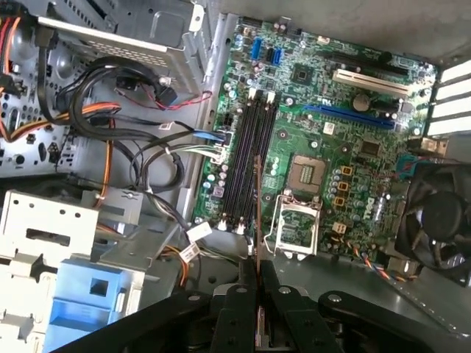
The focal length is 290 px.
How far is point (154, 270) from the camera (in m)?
0.304
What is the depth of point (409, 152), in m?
0.342
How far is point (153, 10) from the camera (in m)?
0.335
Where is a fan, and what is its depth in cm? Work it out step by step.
Location: (434, 235)
Opposite edges: (433, 164), (433, 269)
Apparent span = 269 - 164 = 105 px
Physical span ~ 9.7 cm
Distance from the camera = focal length * physical span / apparent span = 290 * 9.7 / 105 = 26.8 cm
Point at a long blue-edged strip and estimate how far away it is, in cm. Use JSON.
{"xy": [342, 113], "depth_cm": 32.8}
